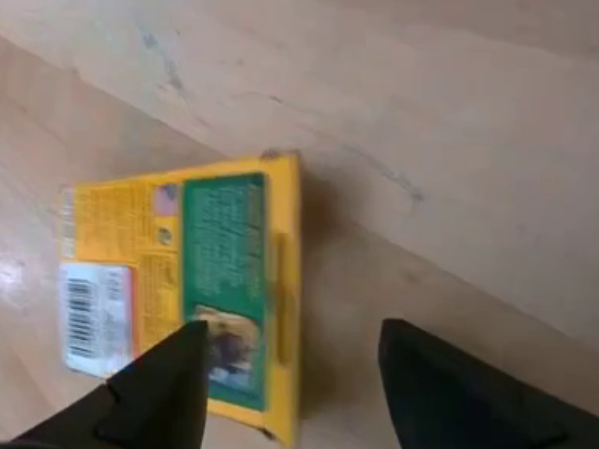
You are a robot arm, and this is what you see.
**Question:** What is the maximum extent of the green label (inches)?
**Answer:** 2.3

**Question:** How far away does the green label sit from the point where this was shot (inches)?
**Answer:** 5.1

